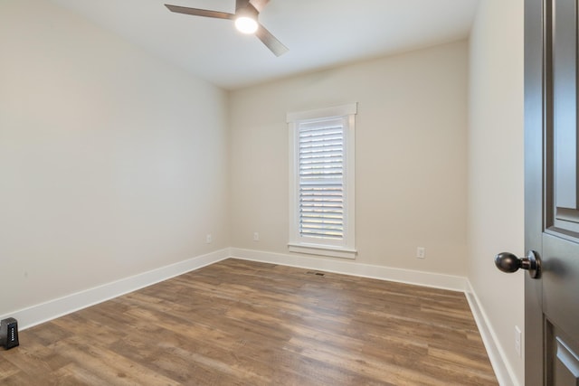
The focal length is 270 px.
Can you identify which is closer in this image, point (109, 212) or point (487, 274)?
point (487, 274)

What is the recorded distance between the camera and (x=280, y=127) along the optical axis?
158 inches

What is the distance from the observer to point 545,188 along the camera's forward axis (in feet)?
2.03

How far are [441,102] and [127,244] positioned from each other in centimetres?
383

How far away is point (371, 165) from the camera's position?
3.41 m

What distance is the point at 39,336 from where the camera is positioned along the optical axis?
6.91ft

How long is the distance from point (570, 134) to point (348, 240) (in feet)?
10.2

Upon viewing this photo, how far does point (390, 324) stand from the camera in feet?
7.34

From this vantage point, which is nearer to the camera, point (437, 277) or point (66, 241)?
point (66, 241)

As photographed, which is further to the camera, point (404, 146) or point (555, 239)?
point (404, 146)

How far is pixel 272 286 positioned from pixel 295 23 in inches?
110

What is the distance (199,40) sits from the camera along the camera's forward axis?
9.67 feet

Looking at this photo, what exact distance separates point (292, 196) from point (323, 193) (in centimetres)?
47

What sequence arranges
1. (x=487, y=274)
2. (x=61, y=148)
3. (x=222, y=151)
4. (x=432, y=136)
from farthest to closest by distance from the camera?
(x=222, y=151), (x=432, y=136), (x=61, y=148), (x=487, y=274)

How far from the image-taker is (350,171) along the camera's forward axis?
351 cm

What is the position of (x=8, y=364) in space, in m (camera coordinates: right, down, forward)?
(-1.82, 1.11, 1.77)

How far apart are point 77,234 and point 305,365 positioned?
2.38m

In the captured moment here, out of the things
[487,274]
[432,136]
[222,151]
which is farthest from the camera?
[222,151]

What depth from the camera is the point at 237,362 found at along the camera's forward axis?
5.81 feet

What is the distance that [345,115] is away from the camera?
11.6 feet

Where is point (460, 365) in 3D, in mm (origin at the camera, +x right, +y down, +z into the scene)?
(1079, 1088, 1716)

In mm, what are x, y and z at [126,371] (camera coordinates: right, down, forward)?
(-1015, 1114, 1694)

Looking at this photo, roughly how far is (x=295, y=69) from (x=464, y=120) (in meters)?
2.12
